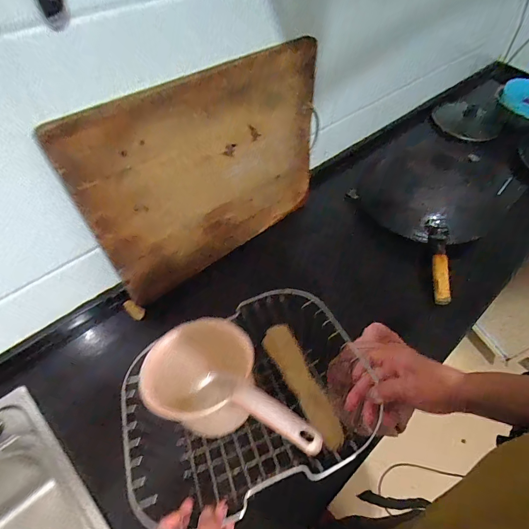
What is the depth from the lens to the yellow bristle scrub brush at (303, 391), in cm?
50.9
